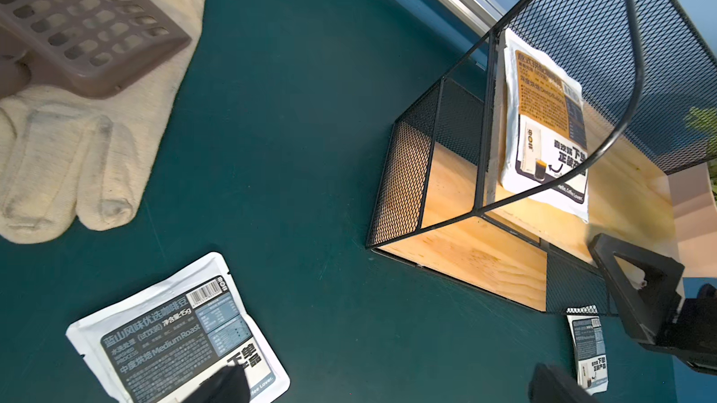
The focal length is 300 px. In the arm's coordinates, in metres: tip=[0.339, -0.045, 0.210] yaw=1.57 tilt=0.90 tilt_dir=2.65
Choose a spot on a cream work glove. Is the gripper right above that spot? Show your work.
Cream work glove: at (70, 143)
Going straight down, the gripper lands at: (271, 317)
Error right in the image ≈ -0.148 m
Error up in the image ≈ 0.114 m
Image right, in the arm's axes = (cos(yaw), sin(yaw)) = (cos(1.57), sin(1.57)) = (0.001, 1.000)
Image up, in the arm's axes = (-sin(yaw), cos(yaw)) = (-1.000, 0.001)
Move = error right × image right + error up × image up = -0.148 × (0.001, 1.000) + 0.114 × (-1.000, 0.001) = (-0.114, -0.148) m
Goal = tip + move = (0.339, -0.045) + (-0.114, -0.148) = (0.225, -0.193) m
Length of the move = √((-0.114)² + (-0.148)²) = 0.187 m
Lined up (within 0.02 m)? 0.187 ≥ 0.02, so no
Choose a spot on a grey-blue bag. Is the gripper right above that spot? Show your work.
Grey-blue bag: at (173, 341)
Going straight down, the gripper lands at: (271, 317)
Error right in the image ≈ -0.068 m
Error up in the image ≈ -0.012 m
Image right, in the arm's axes = (cos(yaw), sin(yaw)) = (cos(1.57), sin(1.57)) = (0.001, 1.000)
Image up, in the arm's axes = (-sin(yaw), cos(yaw)) = (-1.000, 0.001)
Move = error right × image right + error up × image up = -0.068 × (0.001, 1.000) + (-0.012) × (-1.000, 0.001) = (0.012, -0.068) m
Goal = tip + move = (0.339, -0.045) + (0.012, -0.068) = (0.351, -0.113) m
Length of the move = √(0.012² + (-0.068)²) = 0.069 m
Lined up (within 0.02 m)? 0.069 ≥ 0.02, so no
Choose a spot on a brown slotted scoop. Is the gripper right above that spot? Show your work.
Brown slotted scoop: at (72, 15)
Going straight down, the gripper lands at: (271, 317)
Error right in the image ≈ -0.160 m
Error up in the image ≈ 0.197 m
Image right, in the arm's axes = (cos(yaw), sin(yaw)) = (cos(1.57), sin(1.57)) = (0.001, 1.000)
Image up, in the arm's axes = (-sin(yaw), cos(yaw)) = (-1.000, 0.001)
Move = error right × image right + error up × image up = -0.160 × (0.001, 1.000) + 0.197 × (-1.000, 0.001) = (-0.197, -0.160) m
Goal = tip + move = (0.339, -0.045) + (-0.197, -0.160) = (0.142, -0.205) m
Length of the move = √((-0.197)² + (-0.160)²) = 0.254 m
Lined up (within 0.02 m)? 0.254 ≥ 0.02, so no
